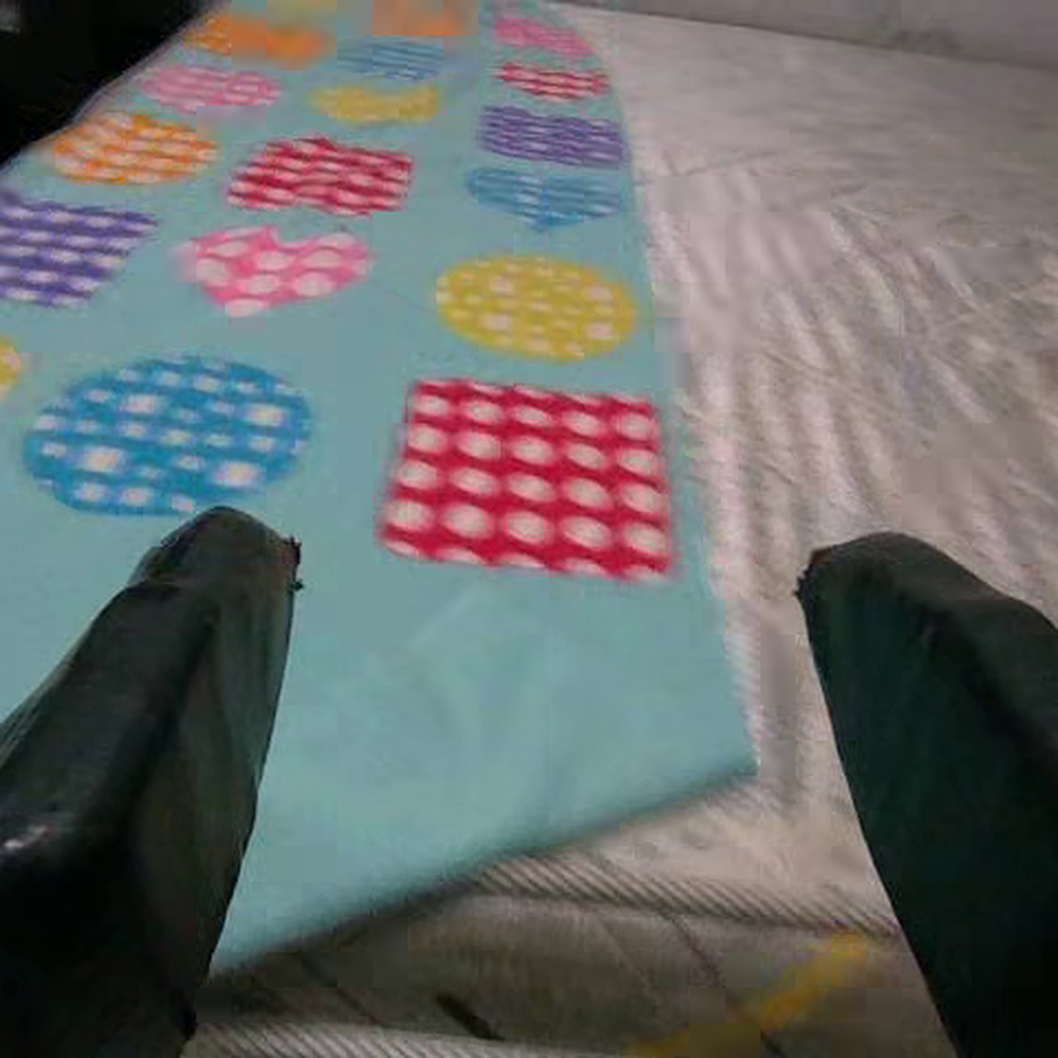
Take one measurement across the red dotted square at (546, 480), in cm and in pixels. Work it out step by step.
True size ≈ 13.8 cm
Endpoints: (394, 464), (668, 493)
Size in pixels = √((668 - 394)² + (493 - 464)²) = 276 px
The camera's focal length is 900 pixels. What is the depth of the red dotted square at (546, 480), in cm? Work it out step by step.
Depth = focal length · true size / size in pixels = 900 · 13.8 / 276 = 45.0 cm
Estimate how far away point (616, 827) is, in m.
0.306
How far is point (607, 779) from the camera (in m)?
0.317
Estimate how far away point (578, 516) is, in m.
0.430
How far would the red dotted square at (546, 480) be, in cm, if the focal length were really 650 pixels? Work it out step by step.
Depth = focal length · true size / size in pixels = 650 · 13.8 / 276 = 32.5 cm
